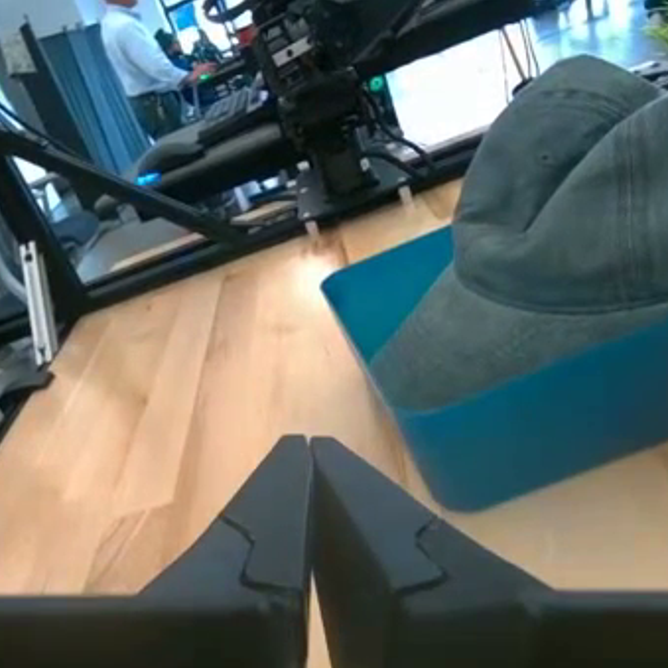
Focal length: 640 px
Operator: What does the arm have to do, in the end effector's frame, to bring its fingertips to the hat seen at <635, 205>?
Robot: 6.0 in to the right, 0.8 in up and 7.0 in forward
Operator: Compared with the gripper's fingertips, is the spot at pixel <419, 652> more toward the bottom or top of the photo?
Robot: bottom
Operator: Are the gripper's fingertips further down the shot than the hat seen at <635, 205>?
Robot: yes
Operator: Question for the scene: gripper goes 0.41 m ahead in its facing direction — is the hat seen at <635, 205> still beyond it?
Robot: no
